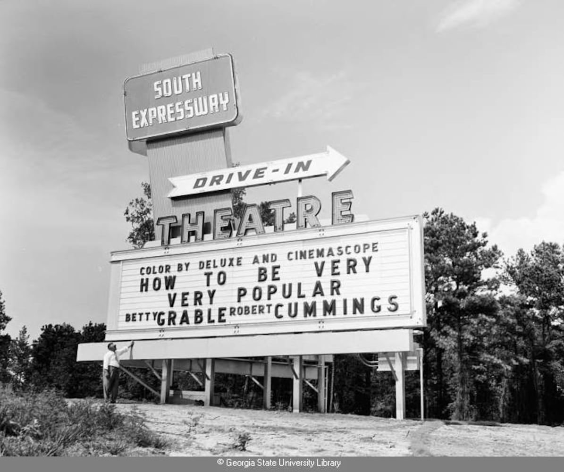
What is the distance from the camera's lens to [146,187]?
36.9 metres

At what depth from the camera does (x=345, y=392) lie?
41.7 meters

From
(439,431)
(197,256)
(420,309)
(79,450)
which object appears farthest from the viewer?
(197,256)

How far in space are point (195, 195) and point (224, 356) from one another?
5.75 meters

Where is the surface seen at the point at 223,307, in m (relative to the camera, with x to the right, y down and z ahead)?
(-1.67, 2.02, 19.41)

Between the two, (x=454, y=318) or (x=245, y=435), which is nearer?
(x=245, y=435)

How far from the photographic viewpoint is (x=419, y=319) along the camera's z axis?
16656 mm

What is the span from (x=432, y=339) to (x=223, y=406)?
16.5 m

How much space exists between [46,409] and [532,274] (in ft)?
109

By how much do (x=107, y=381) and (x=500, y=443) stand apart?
10449 millimetres

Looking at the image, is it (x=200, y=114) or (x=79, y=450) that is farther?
(x=200, y=114)

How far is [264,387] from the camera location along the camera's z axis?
65.8 ft

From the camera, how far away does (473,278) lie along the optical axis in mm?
37656

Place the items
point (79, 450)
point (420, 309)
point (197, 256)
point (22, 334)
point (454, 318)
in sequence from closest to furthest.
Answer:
point (79, 450)
point (420, 309)
point (197, 256)
point (454, 318)
point (22, 334)

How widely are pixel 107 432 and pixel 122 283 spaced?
30.8ft

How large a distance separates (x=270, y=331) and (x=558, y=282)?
2644 cm

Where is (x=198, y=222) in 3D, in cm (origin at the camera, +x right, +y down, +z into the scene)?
(-256, -43, 2120)

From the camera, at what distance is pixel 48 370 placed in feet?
185

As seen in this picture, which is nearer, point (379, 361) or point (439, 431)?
point (439, 431)

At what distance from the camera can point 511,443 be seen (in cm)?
1280

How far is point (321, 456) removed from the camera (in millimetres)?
11609

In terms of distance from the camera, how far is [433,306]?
3706 centimetres

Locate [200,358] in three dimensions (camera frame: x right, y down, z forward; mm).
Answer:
(-2268, 3402, 19094)
